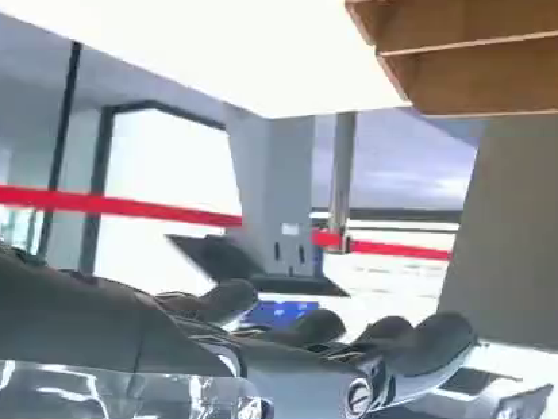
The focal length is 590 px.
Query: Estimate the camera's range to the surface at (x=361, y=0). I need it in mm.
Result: 206 mm
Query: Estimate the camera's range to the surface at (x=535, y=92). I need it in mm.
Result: 204 mm
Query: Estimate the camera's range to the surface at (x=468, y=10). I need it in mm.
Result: 199 mm
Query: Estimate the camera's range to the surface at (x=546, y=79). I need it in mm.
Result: 202 mm
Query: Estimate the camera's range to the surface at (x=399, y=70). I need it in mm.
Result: 231 mm
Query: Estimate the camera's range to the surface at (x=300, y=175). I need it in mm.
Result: 1731 mm
